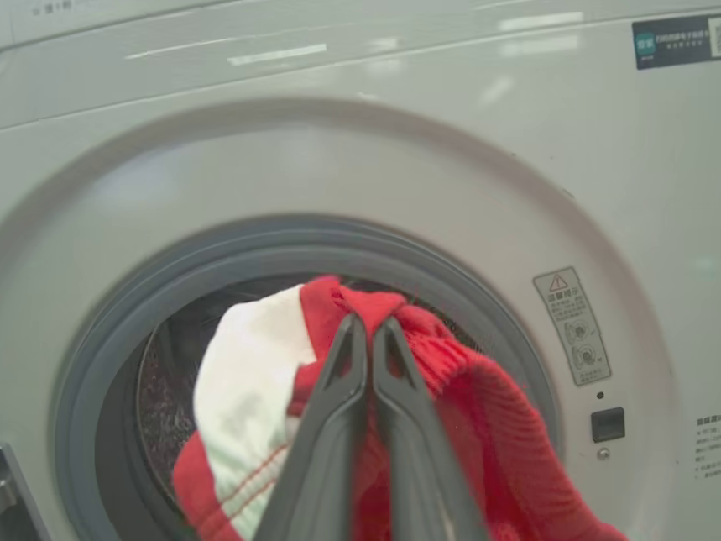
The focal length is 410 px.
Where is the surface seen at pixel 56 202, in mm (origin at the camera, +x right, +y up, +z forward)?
(-175, 39, 232)

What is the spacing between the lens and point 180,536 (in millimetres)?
321

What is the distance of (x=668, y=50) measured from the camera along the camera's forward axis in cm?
21.3

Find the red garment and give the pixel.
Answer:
[479, 394]

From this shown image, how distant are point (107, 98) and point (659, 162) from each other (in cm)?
30.1

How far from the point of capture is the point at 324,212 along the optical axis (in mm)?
240

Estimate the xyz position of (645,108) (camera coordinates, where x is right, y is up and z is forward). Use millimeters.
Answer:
(152, 86, 214)

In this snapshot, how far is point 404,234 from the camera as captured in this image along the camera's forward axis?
24.5 centimetres

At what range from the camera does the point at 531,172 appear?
0.754ft

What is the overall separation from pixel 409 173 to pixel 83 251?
0.647ft

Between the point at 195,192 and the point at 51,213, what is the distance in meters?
0.085

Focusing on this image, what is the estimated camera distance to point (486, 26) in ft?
0.671

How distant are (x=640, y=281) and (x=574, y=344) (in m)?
0.054

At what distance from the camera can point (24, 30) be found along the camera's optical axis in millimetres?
206

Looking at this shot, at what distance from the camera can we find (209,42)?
21.4 cm
